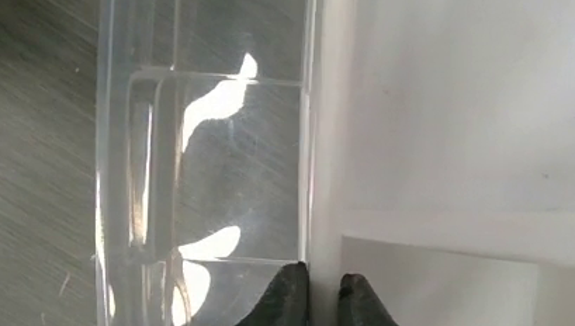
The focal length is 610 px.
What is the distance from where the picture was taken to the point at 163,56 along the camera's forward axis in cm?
34.9

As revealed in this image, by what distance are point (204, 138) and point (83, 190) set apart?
0.077 meters

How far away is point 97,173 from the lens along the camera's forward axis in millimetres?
360

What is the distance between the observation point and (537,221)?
0.702 feet

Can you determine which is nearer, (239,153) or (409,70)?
(409,70)

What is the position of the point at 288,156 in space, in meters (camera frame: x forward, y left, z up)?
(0.355, -0.001, 0.003)

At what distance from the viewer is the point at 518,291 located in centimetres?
21.1

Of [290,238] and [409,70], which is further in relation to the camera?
[290,238]

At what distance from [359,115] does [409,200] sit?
0.035 m

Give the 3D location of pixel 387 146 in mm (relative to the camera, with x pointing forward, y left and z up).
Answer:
(210, -35, 5)

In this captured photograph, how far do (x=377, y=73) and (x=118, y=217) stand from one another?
0.212m

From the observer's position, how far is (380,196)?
0.700ft

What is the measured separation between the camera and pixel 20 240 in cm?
36.7

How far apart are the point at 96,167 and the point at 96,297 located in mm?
79

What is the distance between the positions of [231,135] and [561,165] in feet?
0.633

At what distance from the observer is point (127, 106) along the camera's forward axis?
354 millimetres

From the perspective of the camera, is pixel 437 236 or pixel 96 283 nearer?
pixel 437 236

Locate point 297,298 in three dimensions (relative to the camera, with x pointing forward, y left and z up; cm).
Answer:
(12.1, -0.2, -2.7)

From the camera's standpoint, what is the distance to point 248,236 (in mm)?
363

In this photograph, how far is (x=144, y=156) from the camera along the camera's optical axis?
1.174 ft

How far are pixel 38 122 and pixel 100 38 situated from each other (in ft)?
0.196
